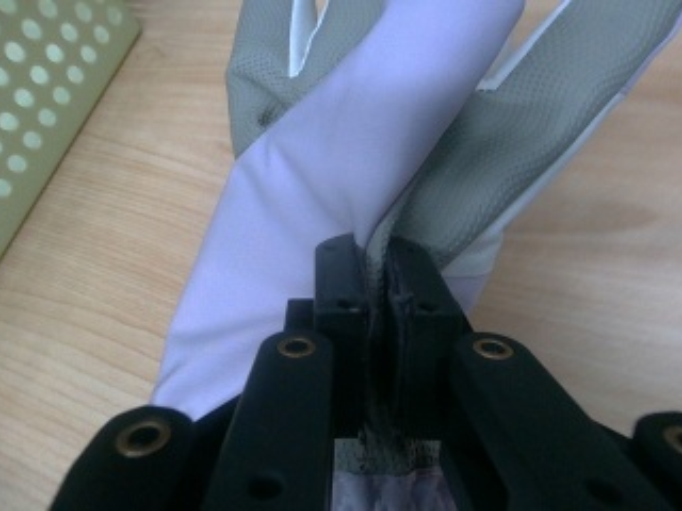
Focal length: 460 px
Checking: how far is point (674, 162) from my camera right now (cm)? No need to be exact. From the lens, point (674, 162) is about 18 cm away.
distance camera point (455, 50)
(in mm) The range from the camera to point (455, 50) is 85 mm.
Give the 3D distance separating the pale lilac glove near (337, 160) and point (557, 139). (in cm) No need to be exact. Measured point to point, the pale lilac glove near (337, 160) and point (557, 139) are 5 cm apart.
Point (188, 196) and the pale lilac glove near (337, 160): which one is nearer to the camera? Out of point (188, 196) and the pale lilac glove near (337, 160), closest to the camera is the pale lilac glove near (337, 160).
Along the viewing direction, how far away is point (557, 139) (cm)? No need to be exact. The camera is separated from point (557, 139) by 10 cm.
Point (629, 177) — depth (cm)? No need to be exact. Along the camera's viewing axis, point (629, 177) is 18 cm out.
